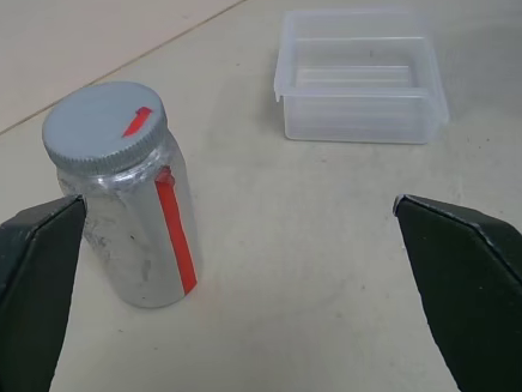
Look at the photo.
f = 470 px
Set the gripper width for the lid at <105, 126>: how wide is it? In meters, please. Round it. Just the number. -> 0.05
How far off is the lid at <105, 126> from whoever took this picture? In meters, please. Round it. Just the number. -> 0.18
